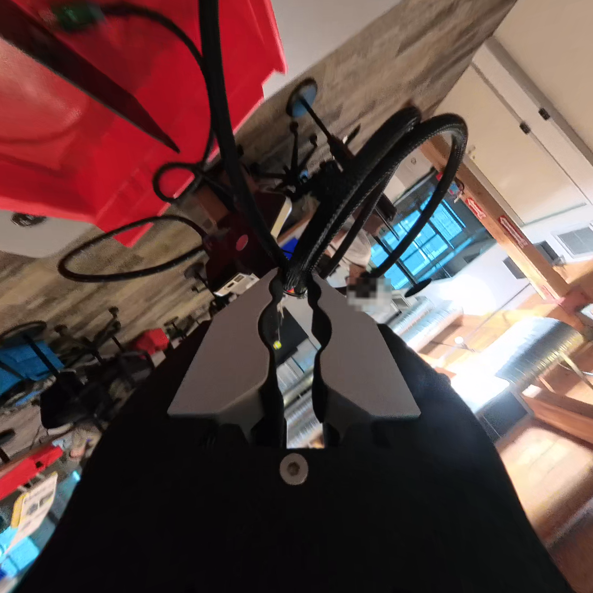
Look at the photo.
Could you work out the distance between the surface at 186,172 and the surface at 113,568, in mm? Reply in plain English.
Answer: Straight-line distance, the surface at 186,172 to the surface at 113,568: 327 mm.
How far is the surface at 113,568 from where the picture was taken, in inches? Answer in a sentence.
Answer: Seen from the camera, the surface at 113,568 lies at a depth of 1.5 in.
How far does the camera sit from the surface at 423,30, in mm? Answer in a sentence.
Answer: The range from the camera to the surface at 423,30 is 1906 mm.
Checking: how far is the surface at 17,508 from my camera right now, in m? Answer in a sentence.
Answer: Measured from the camera, the surface at 17,508 is 1.781 m away.
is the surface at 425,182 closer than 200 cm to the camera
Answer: no
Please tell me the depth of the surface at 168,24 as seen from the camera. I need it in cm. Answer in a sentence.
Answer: Relative to the camera, the surface at 168,24 sits at a depth of 22.8 cm.
